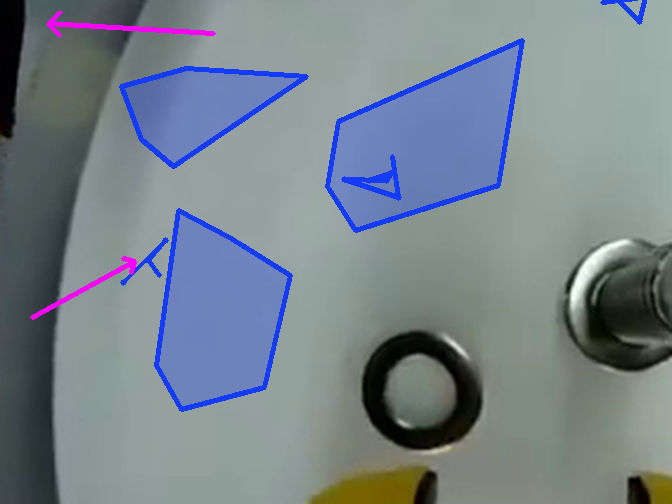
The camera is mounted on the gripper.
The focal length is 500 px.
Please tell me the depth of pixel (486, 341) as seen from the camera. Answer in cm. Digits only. 13.6
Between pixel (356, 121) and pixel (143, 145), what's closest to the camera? pixel (356, 121)
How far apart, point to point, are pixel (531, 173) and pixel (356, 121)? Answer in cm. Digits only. 6.0
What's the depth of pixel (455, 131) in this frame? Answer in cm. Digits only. 14.9
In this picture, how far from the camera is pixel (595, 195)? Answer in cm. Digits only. 13.1
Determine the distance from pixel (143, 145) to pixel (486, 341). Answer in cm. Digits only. 15.5
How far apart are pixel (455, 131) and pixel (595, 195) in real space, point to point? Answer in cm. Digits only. 4.7
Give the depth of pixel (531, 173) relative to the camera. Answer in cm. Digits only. 13.9
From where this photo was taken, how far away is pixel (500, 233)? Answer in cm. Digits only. 13.9
